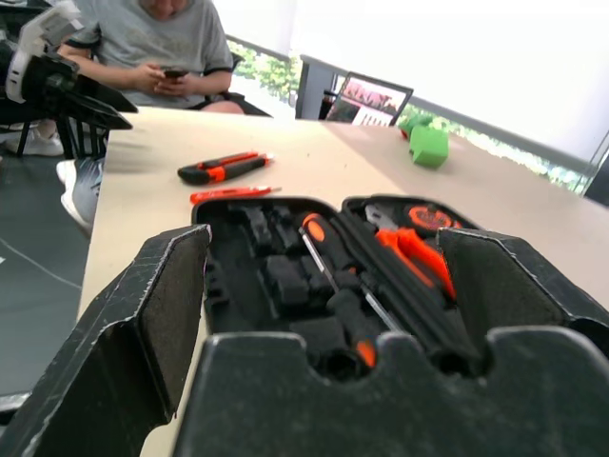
From this vantage point, how far off is point (x=176, y=34)?
A. 541.1 centimetres
B. 1175.6 centimetres
C. 114.6 centimetres
D. 249.0 centimetres
C
From this vantage point, how far off is point (x=489, y=166)?
A. 238.0 centimetres
B. 133.1 centimetres
C. 74.5 centimetres
D. 41.7 centimetres
C
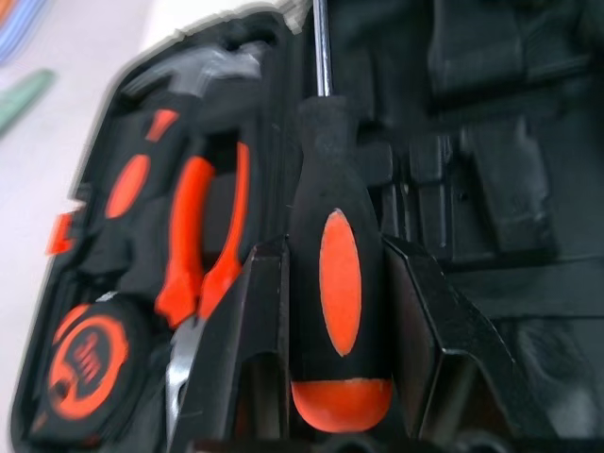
From this vantage point, how far off is point (x=98, y=157)?
A. 21.7 centimetres
B. 10.9 centimetres
A
From this vantage point, how far off is point (x=330, y=402)?
A. 7.1 centimetres
B. 18.9 centimetres
C. 4.4 centimetres
D. 11.6 centimetres
A
